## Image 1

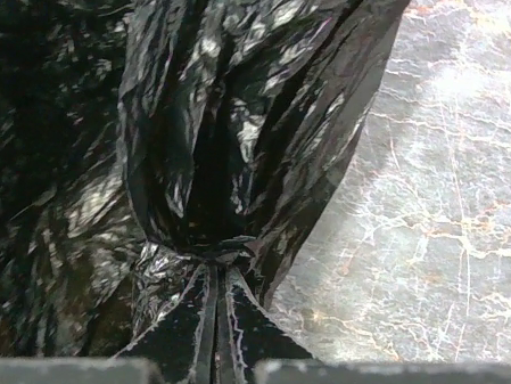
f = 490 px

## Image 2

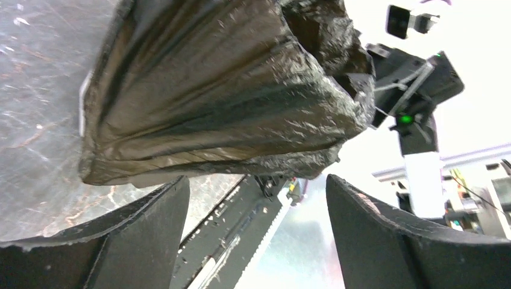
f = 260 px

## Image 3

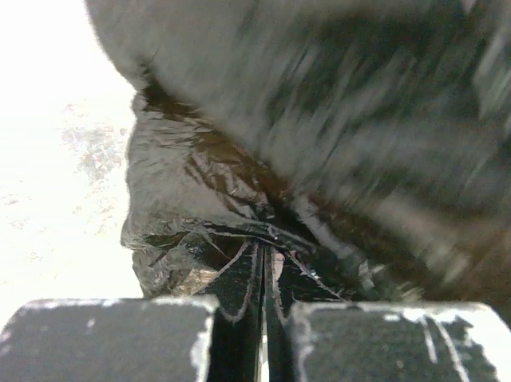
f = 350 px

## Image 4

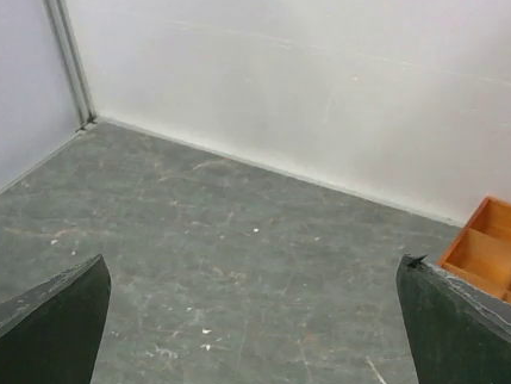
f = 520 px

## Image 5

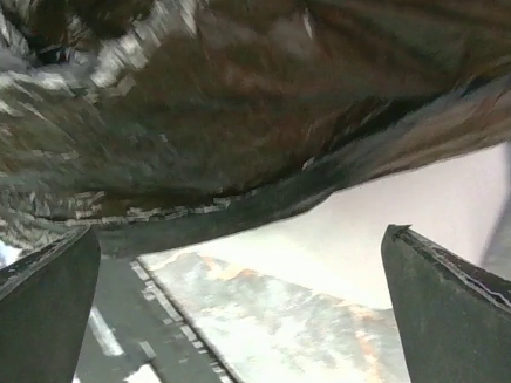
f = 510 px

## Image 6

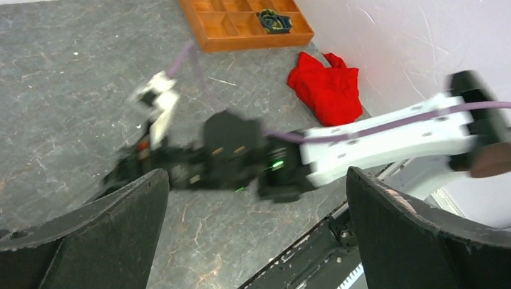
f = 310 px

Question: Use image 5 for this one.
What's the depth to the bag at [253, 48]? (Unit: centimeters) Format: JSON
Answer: {"estimate_cm": 10.3}

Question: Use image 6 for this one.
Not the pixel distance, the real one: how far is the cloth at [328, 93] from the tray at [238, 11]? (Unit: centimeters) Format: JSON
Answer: {"estimate_cm": 32.3}

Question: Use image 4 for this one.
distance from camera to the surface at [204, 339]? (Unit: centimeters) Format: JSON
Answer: {"estimate_cm": 66.4}

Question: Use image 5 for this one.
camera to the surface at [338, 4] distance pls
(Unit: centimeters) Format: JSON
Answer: {"estimate_cm": 10.6}

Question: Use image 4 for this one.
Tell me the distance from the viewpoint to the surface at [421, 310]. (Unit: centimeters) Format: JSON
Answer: {"estimate_cm": 12.8}

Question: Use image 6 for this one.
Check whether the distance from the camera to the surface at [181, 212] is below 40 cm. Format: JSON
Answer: {"estimate": false}

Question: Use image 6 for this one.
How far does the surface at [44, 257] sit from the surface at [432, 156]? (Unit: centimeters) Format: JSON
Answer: {"estimate_cm": 47.4}

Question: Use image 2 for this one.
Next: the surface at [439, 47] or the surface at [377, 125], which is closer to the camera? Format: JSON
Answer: {"estimate": "surface at [377, 125]"}

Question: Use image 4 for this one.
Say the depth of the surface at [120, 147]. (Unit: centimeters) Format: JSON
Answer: {"estimate_cm": 102.3}

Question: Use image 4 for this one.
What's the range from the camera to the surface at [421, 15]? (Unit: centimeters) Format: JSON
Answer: {"estimate_cm": 69.2}

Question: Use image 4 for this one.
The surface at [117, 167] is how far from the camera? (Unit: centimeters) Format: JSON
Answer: {"estimate_cm": 97.0}

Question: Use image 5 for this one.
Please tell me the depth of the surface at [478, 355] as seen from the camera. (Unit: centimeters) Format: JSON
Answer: {"estimate_cm": 9.1}

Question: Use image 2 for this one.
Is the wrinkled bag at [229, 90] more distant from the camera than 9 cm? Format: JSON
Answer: {"estimate": true}

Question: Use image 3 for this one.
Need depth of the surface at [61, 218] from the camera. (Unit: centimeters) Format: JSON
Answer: {"estimate_cm": 41.3}

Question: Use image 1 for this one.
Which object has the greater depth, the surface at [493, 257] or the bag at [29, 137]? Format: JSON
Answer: {"estimate": "surface at [493, 257]"}

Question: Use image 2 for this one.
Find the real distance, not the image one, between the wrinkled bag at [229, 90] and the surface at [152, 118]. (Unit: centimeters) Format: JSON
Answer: {"estimate_cm": 6.1}

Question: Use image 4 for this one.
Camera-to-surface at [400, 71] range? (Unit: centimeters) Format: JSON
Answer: {"estimate_cm": 74.9}

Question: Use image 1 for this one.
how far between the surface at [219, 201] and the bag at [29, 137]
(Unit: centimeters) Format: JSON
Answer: {"estimate_cm": 8.2}

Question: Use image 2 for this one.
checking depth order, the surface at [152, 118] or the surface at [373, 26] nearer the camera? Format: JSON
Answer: {"estimate": "surface at [152, 118]"}

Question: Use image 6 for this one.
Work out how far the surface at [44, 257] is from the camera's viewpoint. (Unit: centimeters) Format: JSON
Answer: {"estimate_cm": 6.5}

